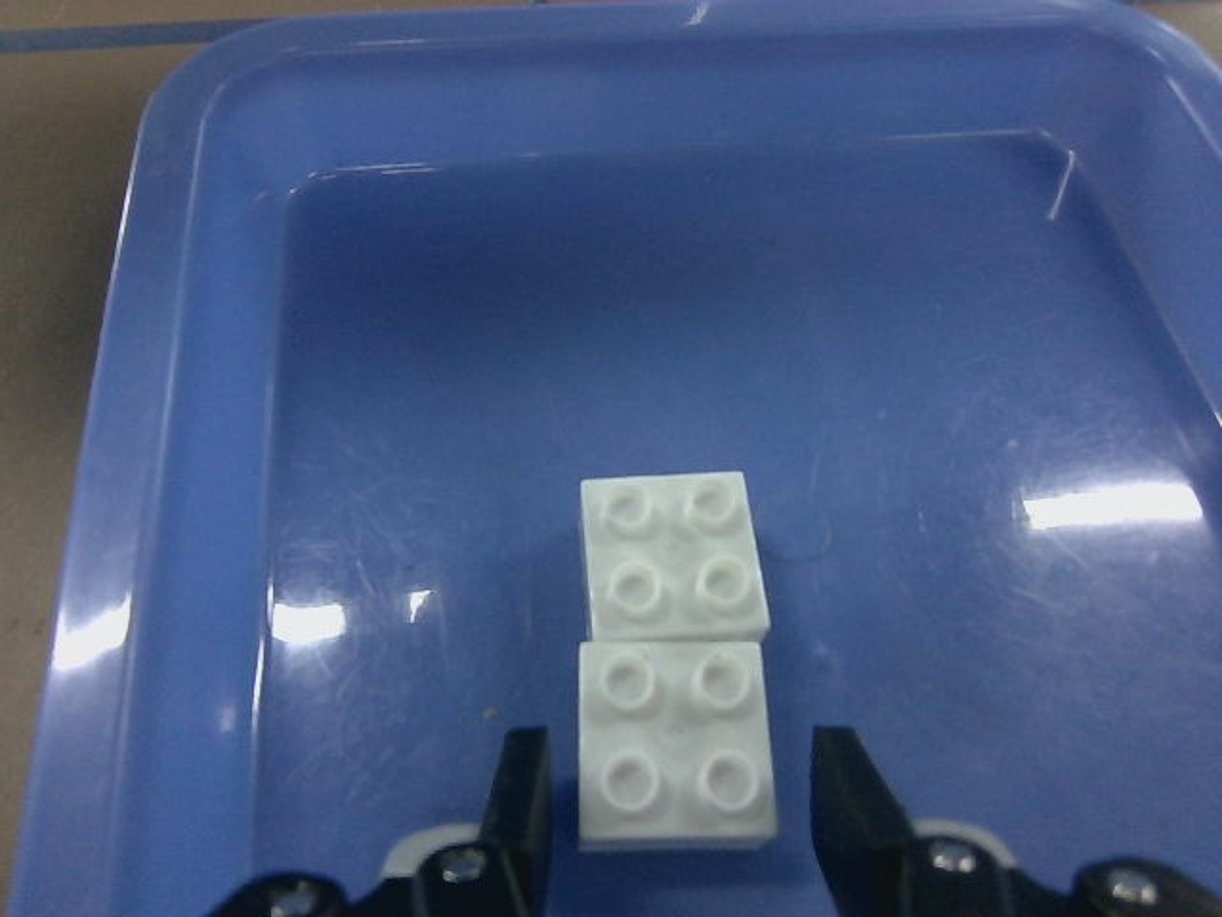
1. Could you tell me the width of the block at 673,730, in cm? Round it. Digits only.
3
2. Tell me the distance between the camera and the blue tray at 881,258. (Unit: cm) Round it. Digits only.
23
